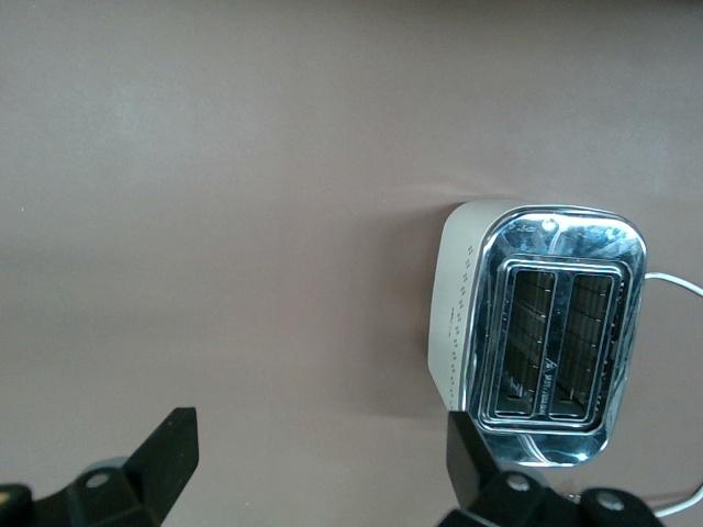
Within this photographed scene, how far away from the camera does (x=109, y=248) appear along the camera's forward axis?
0.54m

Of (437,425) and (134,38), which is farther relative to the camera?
(437,425)

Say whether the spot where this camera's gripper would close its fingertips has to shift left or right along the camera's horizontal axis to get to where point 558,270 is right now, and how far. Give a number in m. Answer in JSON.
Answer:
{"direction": "right", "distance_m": 0.186}

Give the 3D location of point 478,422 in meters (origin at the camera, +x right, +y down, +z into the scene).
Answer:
(0.115, 0.146, 0.393)

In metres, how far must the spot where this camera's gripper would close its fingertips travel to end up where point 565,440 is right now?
0.33

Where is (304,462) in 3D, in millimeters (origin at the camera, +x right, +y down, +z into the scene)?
(-69, 277, 592)

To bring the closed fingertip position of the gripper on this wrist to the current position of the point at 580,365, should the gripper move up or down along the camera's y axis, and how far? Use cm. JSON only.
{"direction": "down", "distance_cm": 3.7}

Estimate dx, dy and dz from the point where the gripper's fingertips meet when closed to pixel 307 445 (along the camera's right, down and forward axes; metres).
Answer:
(-0.055, 0.190, 0.424)

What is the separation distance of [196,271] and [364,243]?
0.22 meters

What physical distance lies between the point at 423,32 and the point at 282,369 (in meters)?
0.46

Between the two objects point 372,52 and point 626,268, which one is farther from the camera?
point 372,52

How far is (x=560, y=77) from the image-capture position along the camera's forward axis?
510 mm

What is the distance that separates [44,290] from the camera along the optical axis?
0.54 metres

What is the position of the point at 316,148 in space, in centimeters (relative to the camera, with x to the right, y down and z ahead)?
(-4.6, -14.2, 51.9)

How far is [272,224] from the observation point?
0.53 meters

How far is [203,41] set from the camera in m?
0.49

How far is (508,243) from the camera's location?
35.9cm

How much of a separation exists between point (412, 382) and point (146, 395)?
1.181ft

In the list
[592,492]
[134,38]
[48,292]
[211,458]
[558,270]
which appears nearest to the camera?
[592,492]

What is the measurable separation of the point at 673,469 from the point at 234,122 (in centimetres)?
76.7

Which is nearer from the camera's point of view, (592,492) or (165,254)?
(592,492)

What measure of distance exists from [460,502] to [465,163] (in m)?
0.46

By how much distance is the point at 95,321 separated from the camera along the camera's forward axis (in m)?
0.55

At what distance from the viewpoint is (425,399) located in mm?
579

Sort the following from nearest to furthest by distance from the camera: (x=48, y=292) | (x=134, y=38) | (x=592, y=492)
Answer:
(x=592, y=492) < (x=134, y=38) < (x=48, y=292)

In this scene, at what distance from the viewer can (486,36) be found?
0.50 metres

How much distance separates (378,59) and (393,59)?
0.060 ft
